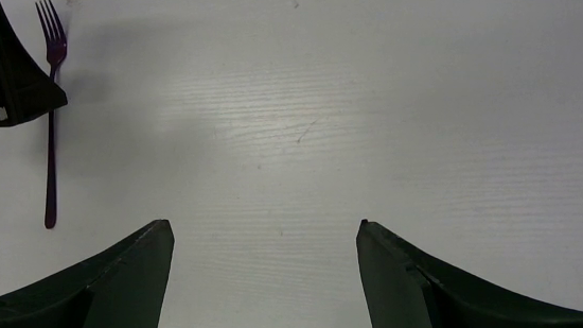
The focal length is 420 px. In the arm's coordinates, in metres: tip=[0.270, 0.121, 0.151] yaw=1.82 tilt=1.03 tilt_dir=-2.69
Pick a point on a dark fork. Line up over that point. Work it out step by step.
Dark fork: pixel (55, 37)
Going straight down, the gripper lands at: (336, 229)
Offset right in the image ≈ -0.261 m
Offset up in the image ≈ 0.182 m
Image right, in the arm's axes = (cos(yaw), sin(yaw)) = (cos(1.82), sin(1.82)) = (-0.247, 0.969)
Image up, in the arm's axes = (-sin(yaw), cos(yaw)) = (-0.969, -0.247)
Move = offset right × image right + offset up × image up = -0.261 × (-0.247, 0.969) + 0.182 × (-0.969, -0.247) = (-0.112, -0.298) m
New position = tip + move = (0.270, 0.121) + (-0.112, -0.298) = (0.158, -0.177) m
Length of the move = √((-0.112)² + (-0.298)²) = 0.318 m
Lined up before the move (within 0.02 m)? 0.318 ≥ 0.02, so no
